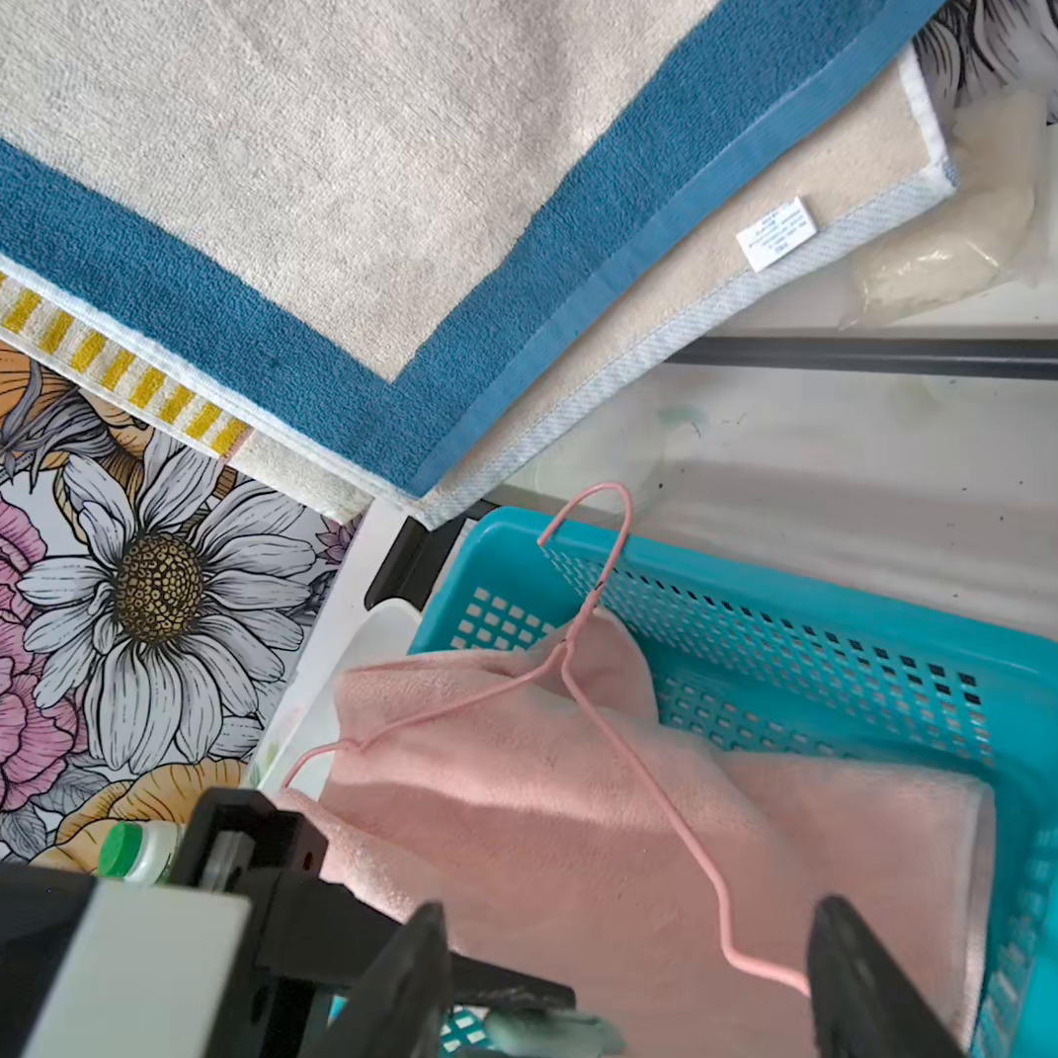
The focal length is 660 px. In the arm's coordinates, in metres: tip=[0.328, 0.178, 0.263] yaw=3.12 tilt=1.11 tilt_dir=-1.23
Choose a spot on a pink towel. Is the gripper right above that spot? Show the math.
Pink towel: pixel (489, 811)
Spot straight below the gripper: (971, 954)
Offset right in the picture ≈ -0.203 m
Offset up in the picture ≈ 0.059 m
Picture right, in the arm's axes = (cos(yaw), sin(yaw)) = (cos(3.12), sin(3.12)) = (-1.000, 0.022)
Picture up, in the arm's axes = (-sin(yaw), cos(yaw)) = (-0.022, -1.000)
Move = offset right × picture right + offset up × picture up = -0.203 × (-1.000, 0.022) + 0.059 × (-0.022, -1.000) = (0.202, -0.063) m
Goal = tip + move = (0.328, 0.178) + (0.202, -0.063) = (0.530, 0.115) m
Distance to move = √(0.202² + (-0.063)²) = 0.212 m
Lined up (within 0.02 m)? 0.212 ≥ 0.02, so no
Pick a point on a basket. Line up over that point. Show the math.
Basket: pixel (792, 663)
Spot straight below the gripper: (971, 954)
Offset right in the picture ≈ -0.050 m
Offset up in the picture ≈ 0.114 m
Picture right, in the arm's axes = (cos(yaw), sin(yaw)) = (cos(3.12), sin(3.12)) = (-1.000, 0.022)
Picture up, in the arm's axes = (-sin(yaw), cos(yaw)) = (-0.022, -1.000)
Move = offset right × picture right + offset up × picture up = -0.050 × (-1.000, 0.022) + 0.114 × (-0.022, -1.000) = (0.047, -0.115) m
Goal = tip + move = (0.328, 0.178) + (0.047, -0.115) = (0.375, 0.063) m
Distance to move = √(0.047² + (-0.115)²) = 0.124 m
Lined up before moving (within 0.02 m)? 0.124 ≥ 0.02, so no
